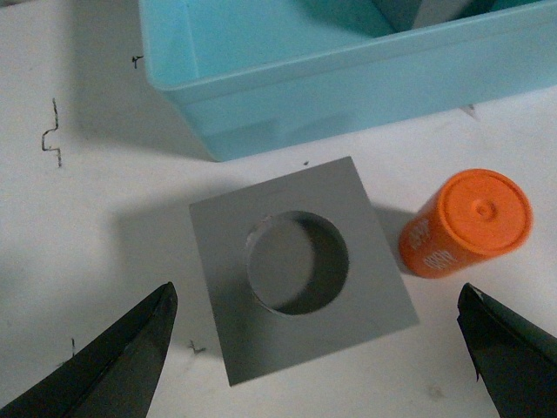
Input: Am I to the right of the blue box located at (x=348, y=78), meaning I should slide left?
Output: No
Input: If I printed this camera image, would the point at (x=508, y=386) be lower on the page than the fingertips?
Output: Yes.
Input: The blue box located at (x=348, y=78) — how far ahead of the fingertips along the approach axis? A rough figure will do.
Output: Estimated 13 cm.
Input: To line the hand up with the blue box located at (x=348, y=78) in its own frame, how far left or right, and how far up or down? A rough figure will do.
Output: Move 3 cm to the right and 4 cm up.
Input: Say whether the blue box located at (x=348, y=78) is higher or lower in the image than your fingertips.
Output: The blue box located at (x=348, y=78) is higher in the image.
